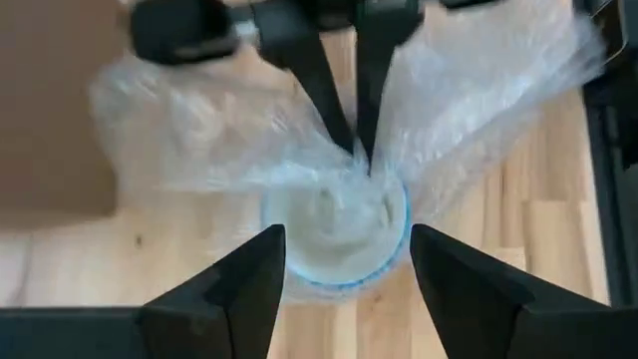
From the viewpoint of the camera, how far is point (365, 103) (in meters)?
0.164

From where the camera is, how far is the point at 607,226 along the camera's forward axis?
0.794 ft

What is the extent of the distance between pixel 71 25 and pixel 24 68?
0.243 feet

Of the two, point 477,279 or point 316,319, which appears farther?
point 316,319

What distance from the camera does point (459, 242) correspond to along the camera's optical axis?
3.48 inches

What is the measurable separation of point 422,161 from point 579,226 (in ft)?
0.420

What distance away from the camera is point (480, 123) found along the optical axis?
0.268 m

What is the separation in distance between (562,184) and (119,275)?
39.6 centimetres

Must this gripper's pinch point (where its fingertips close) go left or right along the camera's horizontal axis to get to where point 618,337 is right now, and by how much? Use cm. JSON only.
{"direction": "right", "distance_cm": 2.7}

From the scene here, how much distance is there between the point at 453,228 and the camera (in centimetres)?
26.1

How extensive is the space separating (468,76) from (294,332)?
0.857ft

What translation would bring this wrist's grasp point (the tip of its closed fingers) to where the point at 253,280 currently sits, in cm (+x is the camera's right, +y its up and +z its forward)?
(-2.5, -0.3, -3.8)

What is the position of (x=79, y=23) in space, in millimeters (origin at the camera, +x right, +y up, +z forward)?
(-241, 158, 317)

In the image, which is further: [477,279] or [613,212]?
[613,212]

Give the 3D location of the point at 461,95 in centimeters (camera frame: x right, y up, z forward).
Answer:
(11.8, 7.4, 27.1)

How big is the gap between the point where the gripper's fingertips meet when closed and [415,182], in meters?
0.175

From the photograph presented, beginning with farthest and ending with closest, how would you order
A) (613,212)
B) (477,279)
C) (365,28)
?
1. (613,212)
2. (365,28)
3. (477,279)

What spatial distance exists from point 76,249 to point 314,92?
309mm

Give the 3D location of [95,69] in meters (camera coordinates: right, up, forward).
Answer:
(-0.234, 0.117, 0.330)

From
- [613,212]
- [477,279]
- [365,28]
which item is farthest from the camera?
[613,212]

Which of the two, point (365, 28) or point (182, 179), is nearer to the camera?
point (365, 28)

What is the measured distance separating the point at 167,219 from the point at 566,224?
34.1 centimetres

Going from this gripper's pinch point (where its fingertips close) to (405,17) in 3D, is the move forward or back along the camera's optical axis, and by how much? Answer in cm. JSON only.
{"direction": "forward", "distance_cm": 3.5}

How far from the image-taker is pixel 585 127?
10.00 inches

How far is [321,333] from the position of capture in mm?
265

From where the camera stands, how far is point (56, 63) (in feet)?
0.947

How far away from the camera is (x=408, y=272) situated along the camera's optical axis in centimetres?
26.1
